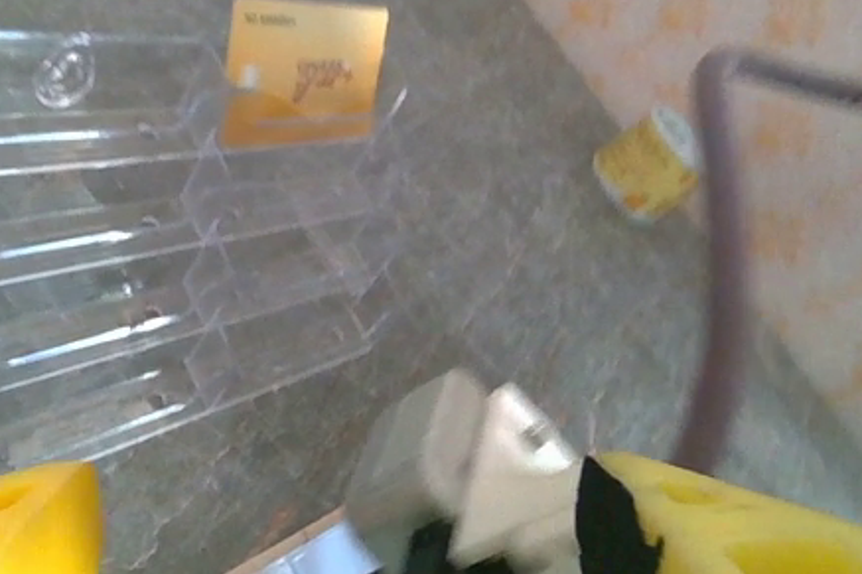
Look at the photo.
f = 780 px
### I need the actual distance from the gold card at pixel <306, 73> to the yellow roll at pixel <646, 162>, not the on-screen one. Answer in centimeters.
Around 38.6cm

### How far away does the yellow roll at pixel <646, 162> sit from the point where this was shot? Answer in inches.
Around 23.6in

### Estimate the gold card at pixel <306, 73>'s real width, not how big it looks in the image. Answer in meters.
Around 0.057m

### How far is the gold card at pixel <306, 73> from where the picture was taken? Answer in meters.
Around 0.312m

